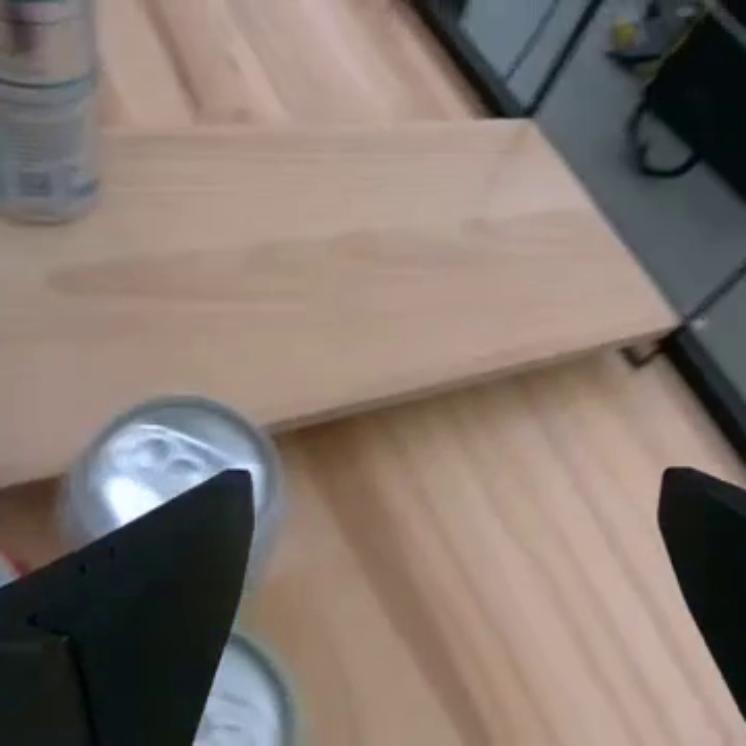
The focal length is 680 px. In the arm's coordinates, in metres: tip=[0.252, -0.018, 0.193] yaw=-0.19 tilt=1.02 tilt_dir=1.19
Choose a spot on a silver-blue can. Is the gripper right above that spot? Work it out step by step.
Silver-blue can: pixel (23, 102)
Going straight down, the gripper lands at: (271, 714)
Offset right in the image ≈ -0.137 m
Offset up in the image ≈ 0.192 m
Image right, in the arm's axes = (cos(yaw), sin(yaw)) = (cos(-0.19), sin(-0.19)) = (0.982, -0.189)
Image up, in the arm's axes = (-sin(yaw), cos(yaw)) = (0.189, 0.982)
Move = offset right · image right + offset up · image up = -0.137 · (0.982, -0.189) + 0.192 · (0.189, 0.982) = (-0.098, 0.214) m
Target = tip + move = (0.252, -0.018) + (-0.098, 0.214) = (0.154, 0.196) m
Length of the move = √((-0.098)² + 0.214²) = 0.235 m
Lined up (within 0.02 m)? 0.235 ≥ 0.02, so no
